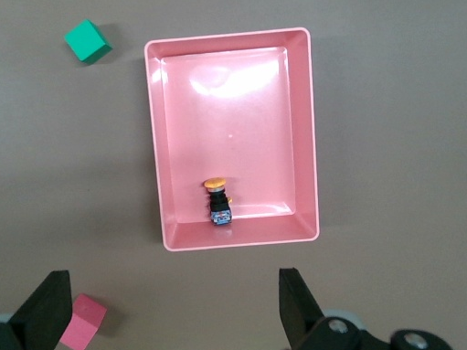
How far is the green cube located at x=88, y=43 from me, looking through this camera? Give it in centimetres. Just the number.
56.4
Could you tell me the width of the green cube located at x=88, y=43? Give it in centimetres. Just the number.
5.2
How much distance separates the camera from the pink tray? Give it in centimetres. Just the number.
62.0
